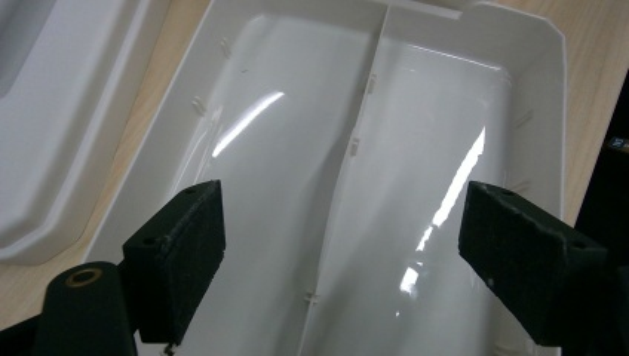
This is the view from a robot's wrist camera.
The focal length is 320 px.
Operator: what depth is the tray at (x=445, y=89) at
Report lengths in m.
Robot: 0.184 metres
Operator: Is the camera closer to the spot at (x=303, y=103) than to the spot at (x=37, y=232)? (Y/N)
Robot: N
Operator: Where along the depth axis is the spot at (x=325, y=291), counting from the camera (m)?
Robot: 0.151 metres
Operator: How far into the scene is the spot at (x=181, y=295), counting from the camera (m)?
Robot: 0.071 metres
Operator: How much further from the lens than the spot at (x=199, y=267) is the spot at (x=580, y=83) (m)?
Robot: 0.106 metres
Operator: depth of the spot at (x=425, y=104)
Report lengths in m.
Robot: 0.181 metres
